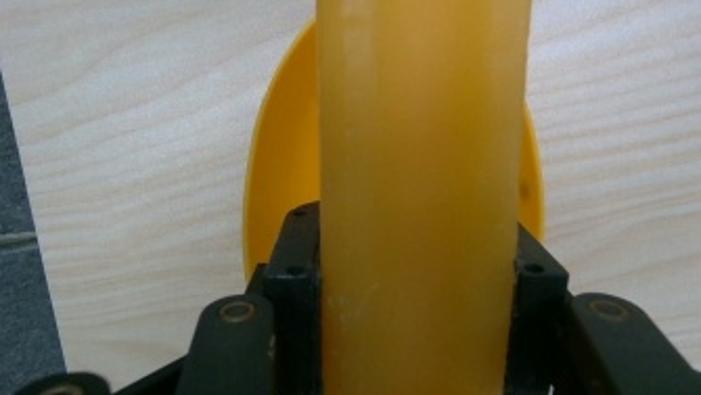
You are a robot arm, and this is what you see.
What's nearer the camera in this picture, pixel (x=668, y=354) or pixel (x=641, y=285)? Answer in a sentence. Answer: Of pixel (x=668, y=354) and pixel (x=641, y=285), nearest the camera position is pixel (x=668, y=354).
Which is the far one, pixel (x=469, y=143) or pixel (x=670, y=182)? Answer in a sentence. Answer: Depth comparison of pixel (x=469, y=143) and pixel (x=670, y=182): the farther is pixel (x=670, y=182).
dist pixel (x=419, y=134) to pixel (x=670, y=182)? Answer in a sentence. Answer: The 3D distance between pixel (x=419, y=134) and pixel (x=670, y=182) comes to 15.6 cm.
Could you figure out which of pixel (x=419, y=134) and pixel (x=57, y=82) is farther away? Answer in a sentence. Answer: Comparing how far pixel (x=419, y=134) and pixel (x=57, y=82) are from the camera, the farther is pixel (x=57, y=82).
Pixel (x=461, y=226): more than 10 cm from the lens or not? Write 1 for yes and 0 for no. Answer: 0
